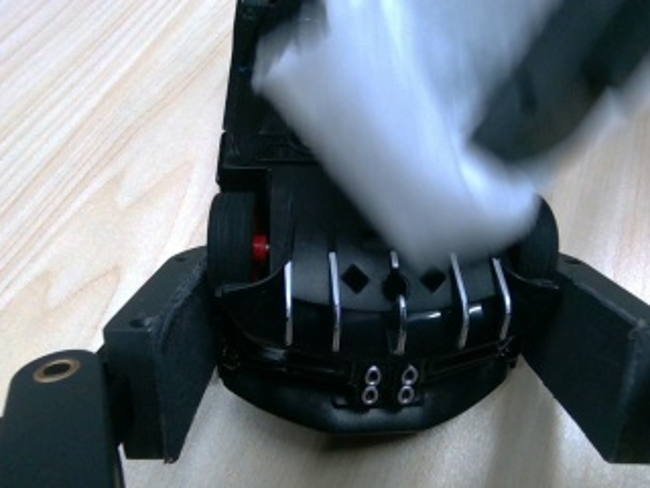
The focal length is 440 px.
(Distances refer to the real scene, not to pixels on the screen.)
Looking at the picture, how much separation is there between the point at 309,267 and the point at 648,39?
62 millimetres

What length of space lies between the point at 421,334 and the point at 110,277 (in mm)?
98

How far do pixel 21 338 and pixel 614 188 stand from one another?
6.77 inches

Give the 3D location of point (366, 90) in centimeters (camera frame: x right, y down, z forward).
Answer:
(0.6, -2.2, 6.3)

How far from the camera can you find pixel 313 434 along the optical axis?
0.331ft

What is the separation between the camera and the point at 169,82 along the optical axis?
0.17 m

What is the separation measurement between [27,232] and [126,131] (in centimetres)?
4.8

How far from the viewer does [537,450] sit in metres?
0.09

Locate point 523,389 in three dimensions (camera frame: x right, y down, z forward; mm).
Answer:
(43, 32, 96)

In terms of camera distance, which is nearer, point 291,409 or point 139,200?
point 291,409

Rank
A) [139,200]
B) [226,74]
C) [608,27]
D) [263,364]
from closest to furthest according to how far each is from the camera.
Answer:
[608,27] < [263,364] < [139,200] < [226,74]

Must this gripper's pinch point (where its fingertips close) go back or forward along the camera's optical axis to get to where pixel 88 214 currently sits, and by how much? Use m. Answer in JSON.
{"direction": "forward", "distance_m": 0.031}

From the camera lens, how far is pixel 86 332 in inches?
4.82

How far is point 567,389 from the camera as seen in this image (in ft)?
0.25

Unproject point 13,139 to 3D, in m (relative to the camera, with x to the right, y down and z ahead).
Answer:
(-0.119, -0.040, 0.168)

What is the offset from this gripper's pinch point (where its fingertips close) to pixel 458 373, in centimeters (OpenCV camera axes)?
(1.3, 1.7, -3.2)

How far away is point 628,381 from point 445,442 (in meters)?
0.04

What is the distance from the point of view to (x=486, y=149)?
0.07m

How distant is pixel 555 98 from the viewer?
64 mm

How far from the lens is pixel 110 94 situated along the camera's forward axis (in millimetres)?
173

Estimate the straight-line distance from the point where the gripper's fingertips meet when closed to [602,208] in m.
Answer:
0.07

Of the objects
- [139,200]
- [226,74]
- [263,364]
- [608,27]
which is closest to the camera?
[608,27]

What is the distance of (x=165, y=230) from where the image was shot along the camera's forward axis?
13.6 cm

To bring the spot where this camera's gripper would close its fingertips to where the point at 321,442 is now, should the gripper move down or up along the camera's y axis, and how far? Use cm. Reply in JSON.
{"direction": "down", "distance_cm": 3.9}

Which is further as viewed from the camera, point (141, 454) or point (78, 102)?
point (78, 102)

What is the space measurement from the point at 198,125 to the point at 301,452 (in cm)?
11.4

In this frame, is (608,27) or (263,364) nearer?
(608,27)
